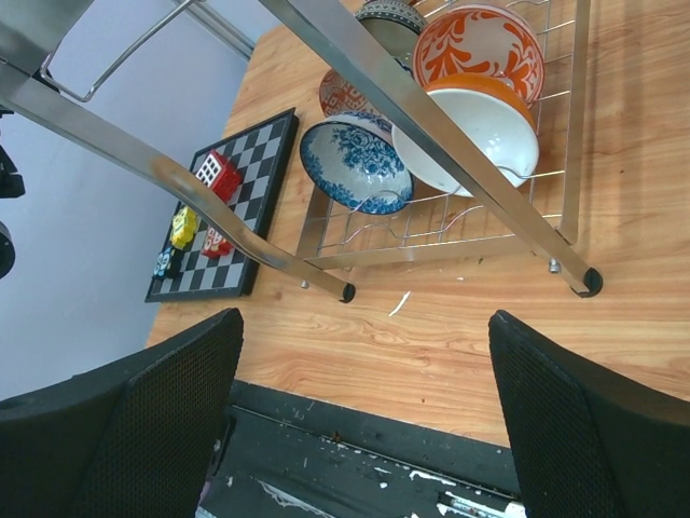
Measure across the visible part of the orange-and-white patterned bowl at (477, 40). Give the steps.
True size ≈ 10.6 cm
Opposite edges: (418, 39), (542, 59)
Size in the image = sqrt((542 - 418)^2 + (59 - 39)^2) = 126 px
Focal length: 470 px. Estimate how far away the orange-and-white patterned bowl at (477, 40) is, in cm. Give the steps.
Depth = focal length * true size / size in the image = 470 * 10.6 / 126 = 39.5 cm
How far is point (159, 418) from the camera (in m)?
0.094
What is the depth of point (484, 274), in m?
0.422
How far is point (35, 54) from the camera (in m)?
0.238
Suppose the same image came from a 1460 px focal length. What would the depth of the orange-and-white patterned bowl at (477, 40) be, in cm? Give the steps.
Depth = focal length * true size / size in the image = 1460 * 10.6 / 126 = 122.8 cm
